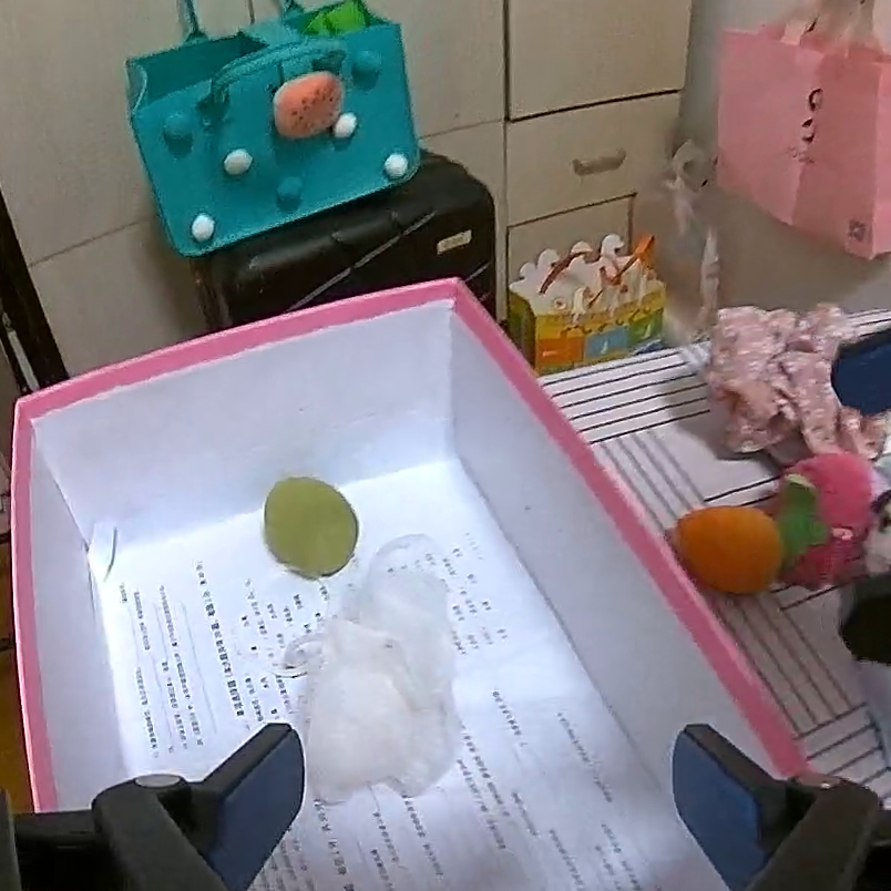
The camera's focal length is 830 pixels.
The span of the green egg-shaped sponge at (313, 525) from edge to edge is 1.7 inches.
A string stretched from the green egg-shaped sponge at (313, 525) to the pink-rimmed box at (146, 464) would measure 3.3 inches.
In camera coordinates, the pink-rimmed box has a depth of 14.1 inches.
